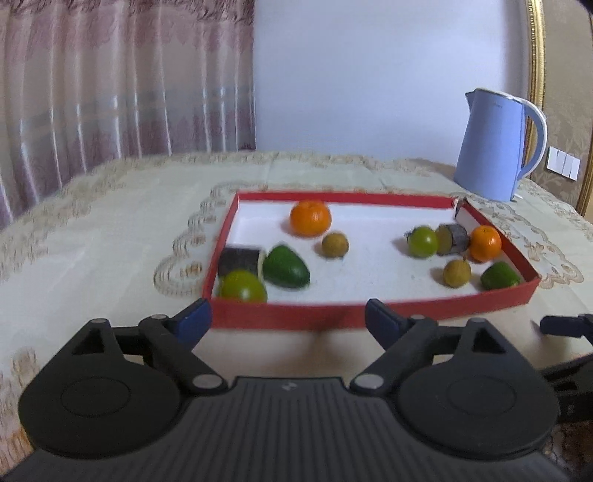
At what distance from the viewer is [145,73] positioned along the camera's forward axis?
29.73 inches

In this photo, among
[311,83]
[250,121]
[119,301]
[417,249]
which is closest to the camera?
[119,301]

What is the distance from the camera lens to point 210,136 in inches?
45.58

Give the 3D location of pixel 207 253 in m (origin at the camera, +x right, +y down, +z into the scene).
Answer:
(-0.086, 0.019, 0.283)

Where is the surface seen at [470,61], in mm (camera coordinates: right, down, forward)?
(727, -697, 767)

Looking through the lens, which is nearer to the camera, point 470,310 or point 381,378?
point 381,378

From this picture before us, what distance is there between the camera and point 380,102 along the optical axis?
1.039 meters

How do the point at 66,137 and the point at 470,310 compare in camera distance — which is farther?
the point at 66,137

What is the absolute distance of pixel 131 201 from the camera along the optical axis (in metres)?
0.398

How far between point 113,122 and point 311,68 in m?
0.851

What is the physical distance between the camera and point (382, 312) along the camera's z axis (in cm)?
12.1

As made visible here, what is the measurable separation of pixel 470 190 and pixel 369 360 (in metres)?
0.499

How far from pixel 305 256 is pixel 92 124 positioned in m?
0.829

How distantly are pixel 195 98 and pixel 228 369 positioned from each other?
110.7 centimetres

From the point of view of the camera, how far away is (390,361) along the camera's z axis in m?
0.068

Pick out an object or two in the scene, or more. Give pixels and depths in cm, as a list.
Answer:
- green avocado-shaped fruit (285, 267): 22.3 cm
- red tray (334, 315): 18.1 cm
- green round fruit (243, 289): 19.3 cm

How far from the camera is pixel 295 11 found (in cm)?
96.0

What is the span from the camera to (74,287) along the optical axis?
21.7 cm
